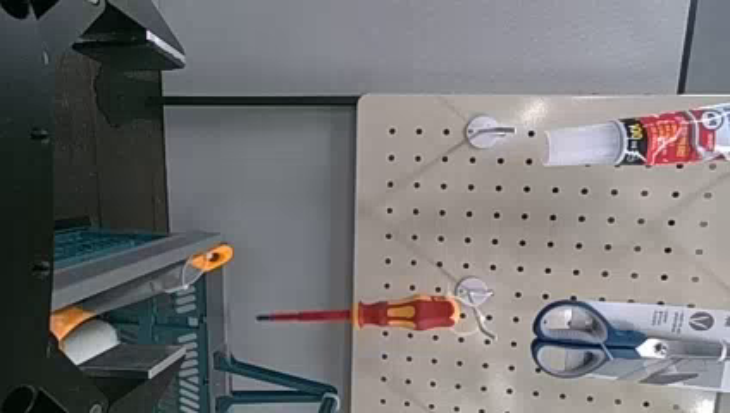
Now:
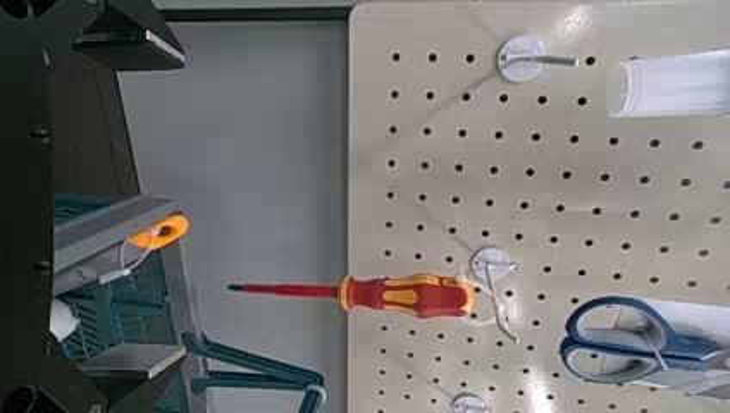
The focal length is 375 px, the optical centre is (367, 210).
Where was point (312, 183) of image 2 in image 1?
[322, 230]
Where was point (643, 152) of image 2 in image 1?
[577, 198]
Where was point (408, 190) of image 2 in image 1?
[403, 232]
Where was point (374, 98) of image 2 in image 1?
[376, 161]
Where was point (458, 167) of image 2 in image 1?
[442, 212]
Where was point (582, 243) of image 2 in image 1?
[543, 271]
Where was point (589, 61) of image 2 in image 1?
[530, 133]
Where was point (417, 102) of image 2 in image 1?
[408, 163]
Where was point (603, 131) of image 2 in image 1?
[547, 183]
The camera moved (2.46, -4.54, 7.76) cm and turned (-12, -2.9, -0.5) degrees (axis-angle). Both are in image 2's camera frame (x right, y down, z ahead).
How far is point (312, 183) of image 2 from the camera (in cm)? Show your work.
Match in image 1: (322, 230)
Lens distortion: small
Corrected for the turn = (322, 230) rotated by (12, 2.9, 0.5) degrees = (341, 151)
Parallax in y = 151 - 183 = -32 px
Pixels from centre = 151 - 210 = -59 px
Depth = (focal length * move down - pixels from centre * move ahead) / parallax = (375 * (-4.54) - (-59) * 7.76) / (-32) = (-1702.5 - (-457.84)) / (-32) = -1244.66 / (-32) = 38.9 cm
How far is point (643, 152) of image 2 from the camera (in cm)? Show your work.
Match in image 1: (577, 198)
Lens distortion: small
Corrected for the turn = (577, 198) rotated by (12, 2.9, 0.5) degrees = (610, 118)
Parallax in y = 118 - 152 = -34 px
Pixels from centre = 118 - 210 = -92 px
Depth = (focal length * move down - pixels from centre * move ahead) / parallax = (375 * (-4.54) - (-92) * 7.76) / (-34) = (-1702.5 - (-713.92)) / (-34) = -988.58 / (-34) = 29.1 cm
